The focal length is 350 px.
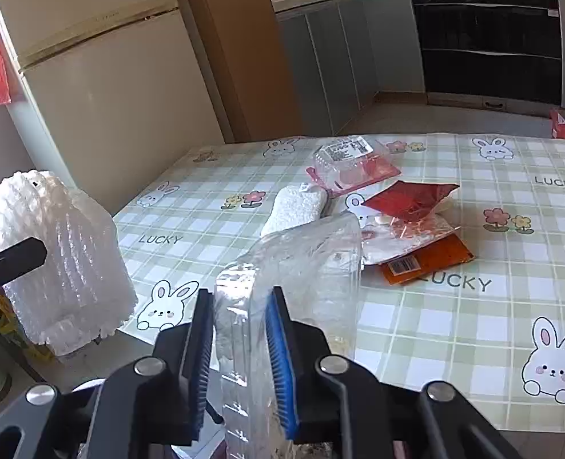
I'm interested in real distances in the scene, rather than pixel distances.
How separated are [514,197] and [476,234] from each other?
4.57 inches

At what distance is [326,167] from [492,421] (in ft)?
1.478

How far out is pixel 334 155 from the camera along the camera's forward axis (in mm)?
589

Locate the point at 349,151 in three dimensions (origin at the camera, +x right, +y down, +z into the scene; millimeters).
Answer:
(118, -134, 594)

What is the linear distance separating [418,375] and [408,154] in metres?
0.442

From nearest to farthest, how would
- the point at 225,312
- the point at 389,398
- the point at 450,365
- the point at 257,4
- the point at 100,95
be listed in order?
the point at 389,398 → the point at 225,312 → the point at 450,365 → the point at 100,95 → the point at 257,4

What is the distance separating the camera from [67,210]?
0.622 ft

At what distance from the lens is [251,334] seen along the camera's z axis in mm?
114

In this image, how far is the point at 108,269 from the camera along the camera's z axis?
20.5 cm

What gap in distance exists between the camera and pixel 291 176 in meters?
0.651

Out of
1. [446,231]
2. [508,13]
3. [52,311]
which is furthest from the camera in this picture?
[508,13]

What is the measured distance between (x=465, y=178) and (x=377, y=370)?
36.6cm

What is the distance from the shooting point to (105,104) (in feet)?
2.295

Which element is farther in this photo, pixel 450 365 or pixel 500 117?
pixel 500 117

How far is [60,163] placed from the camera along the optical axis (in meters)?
0.684

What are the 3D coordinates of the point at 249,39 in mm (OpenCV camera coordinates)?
(-88, -578, 961)

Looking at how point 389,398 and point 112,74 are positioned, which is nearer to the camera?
point 389,398

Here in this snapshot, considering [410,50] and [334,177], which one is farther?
[410,50]

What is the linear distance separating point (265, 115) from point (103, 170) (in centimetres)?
56.0

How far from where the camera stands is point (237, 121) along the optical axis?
1.041 metres

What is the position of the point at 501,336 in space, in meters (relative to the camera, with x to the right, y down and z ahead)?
(0.225, 0.110, 0.296)

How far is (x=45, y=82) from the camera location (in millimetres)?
574

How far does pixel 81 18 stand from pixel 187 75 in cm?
34.3
